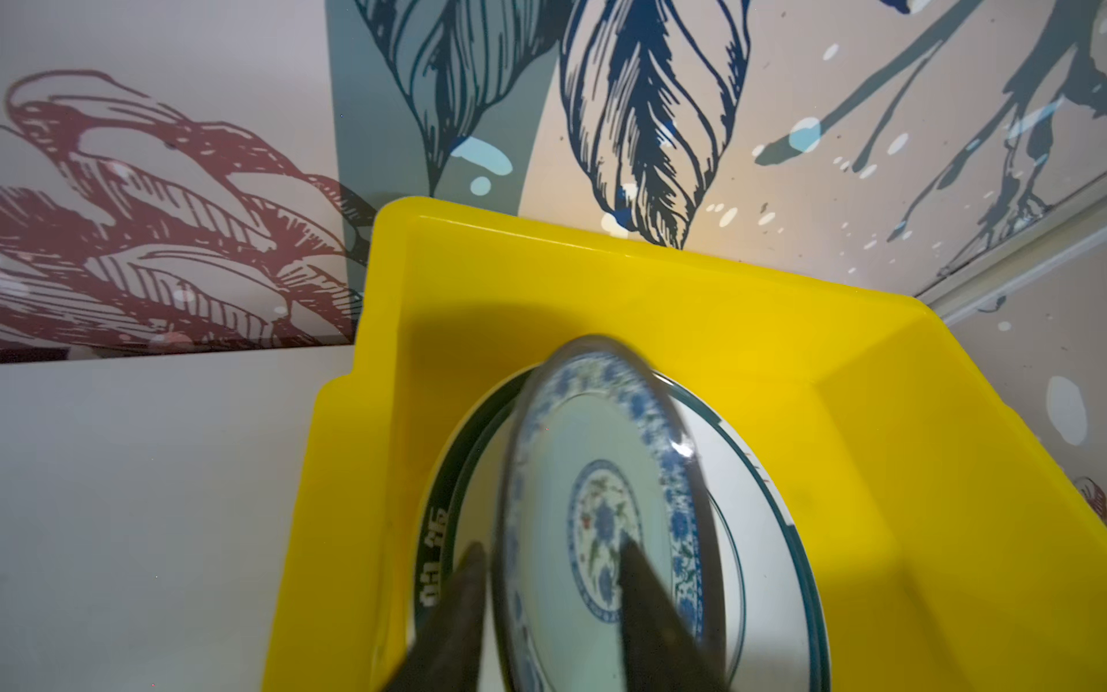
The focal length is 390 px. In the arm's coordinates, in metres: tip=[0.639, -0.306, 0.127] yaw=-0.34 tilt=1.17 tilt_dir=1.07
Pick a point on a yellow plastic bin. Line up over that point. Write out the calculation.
Yellow plastic bin: pixel (778, 336)
Spot straight below the gripper: (467, 607)
Offset right in the picture ≈ 0.183 m
Offset up in the picture ≈ 0.146 m
Picture right, in the arm's axes = (cos(yaw), sin(yaw)) = (cos(-0.34), sin(-0.34)) = (0.943, -0.333)
Picture up, in the arm's axes = (-sin(yaw), cos(yaw)) = (0.333, 0.943)
Move = offset right × picture right + offset up × picture up = 0.183 × (0.943, -0.333) + 0.146 × (0.333, 0.943) = (0.221, 0.077) m
New position = tip + move = (0.639, -0.306) + (0.221, 0.077) = (0.860, -0.229) m
Distance to move = √(0.221² + 0.077²) = 0.234 m
Already lined up (within 0.02 m)? 0.234 ≥ 0.02, so no
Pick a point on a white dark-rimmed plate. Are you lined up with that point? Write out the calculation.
White dark-rimmed plate: pixel (749, 509)
Spot straight below the gripper: (467, 607)
Offset right in the picture ≈ 0.144 m
Offset up in the picture ≈ 0.043 m
Picture right, in the arm's axes = (cos(yaw), sin(yaw)) = (cos(-0.34), sin(-0.34)) = (0.943, -0.333)
Picture up, in the arm's axes = (-sin(yaw), cos(yaw)) = (0.333, 0.943)
Move = offset right × picture right + offset up × picture up = 0.144 × (0.943, -0.333) + 0.043 × (0.333, 0.943) = (0.150, -0.007) m
New position = tip + move = (0.639, -0.306) + (0.150, -0.007) = (0.789, -0.313) m
Distance to move = √(0.150² + (-0.007)²) = 0.150 m
Lined up (within 0.02 m)? 0.150 ≥ 0.02, so no
